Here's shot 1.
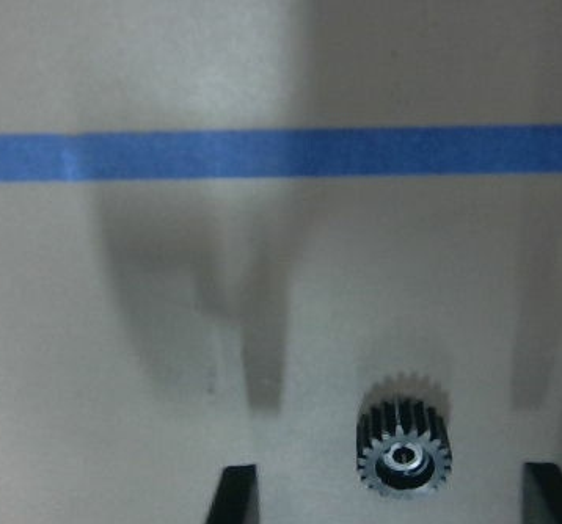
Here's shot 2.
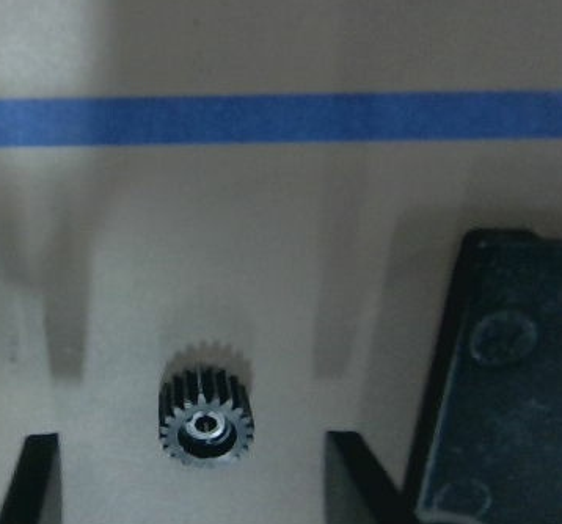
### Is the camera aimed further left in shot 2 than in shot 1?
No

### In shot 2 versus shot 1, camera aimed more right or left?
Right

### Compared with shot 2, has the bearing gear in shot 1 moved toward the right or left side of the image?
Right

